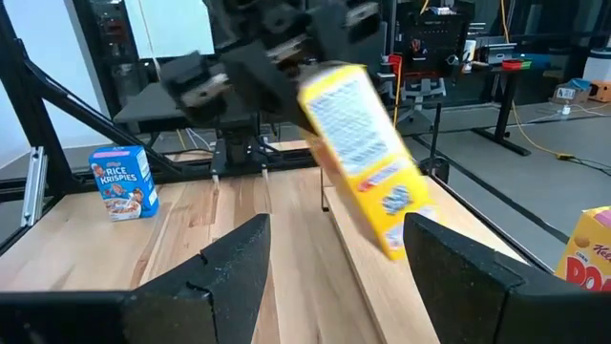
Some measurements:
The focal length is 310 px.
**Question:** Okay, and how long is the blue cereal box at (117, 162)?
A. 129 mm B. 213 mm
**Answer:** A

**Question:** What depth would a depth sensor at the camera report for the yellow cereal box at (584, 267)?
A. 123 mm B. 66 mm C. 230 mm
**Answer:** C

**Question:** The blue cereal box at (117, 162) is how far from the camera?
A. 1535 mm B. 503 mm C. 879 mm D. 2680 mm
**Answer:** B

